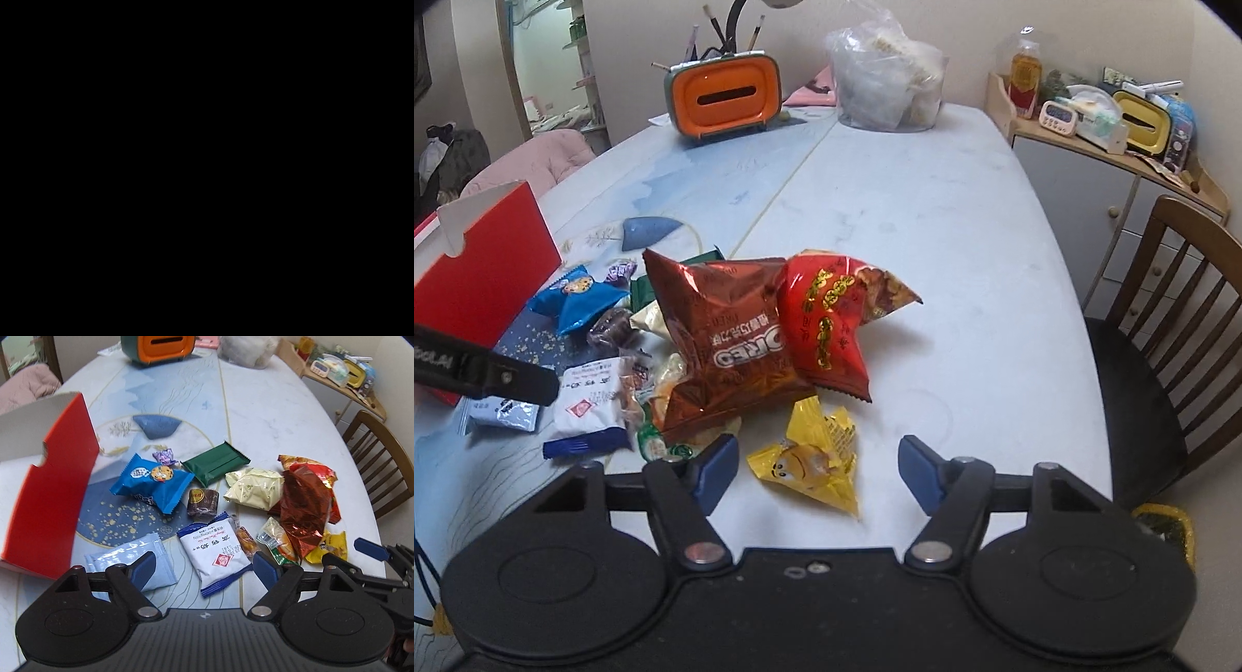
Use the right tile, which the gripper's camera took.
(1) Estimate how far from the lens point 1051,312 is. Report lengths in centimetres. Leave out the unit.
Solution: 26.7
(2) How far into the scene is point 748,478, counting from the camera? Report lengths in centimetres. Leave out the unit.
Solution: 19.4
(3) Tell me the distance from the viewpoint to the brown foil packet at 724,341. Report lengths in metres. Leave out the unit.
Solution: 0.166
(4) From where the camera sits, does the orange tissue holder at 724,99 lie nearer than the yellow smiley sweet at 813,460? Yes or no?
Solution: No
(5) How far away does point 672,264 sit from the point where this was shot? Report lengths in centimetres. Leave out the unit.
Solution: 17.2
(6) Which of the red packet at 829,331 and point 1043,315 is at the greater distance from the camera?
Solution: point 1043,315
